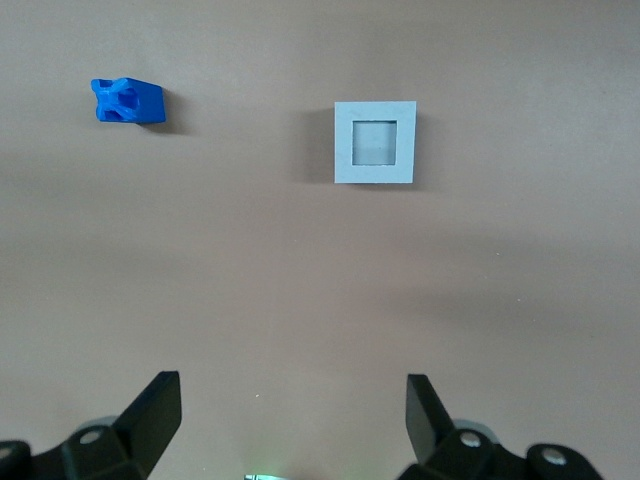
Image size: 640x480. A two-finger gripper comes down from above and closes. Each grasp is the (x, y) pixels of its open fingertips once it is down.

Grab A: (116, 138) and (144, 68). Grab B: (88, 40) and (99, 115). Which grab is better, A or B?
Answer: A

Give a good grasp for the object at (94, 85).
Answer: [[106, 129], [152, 79]]

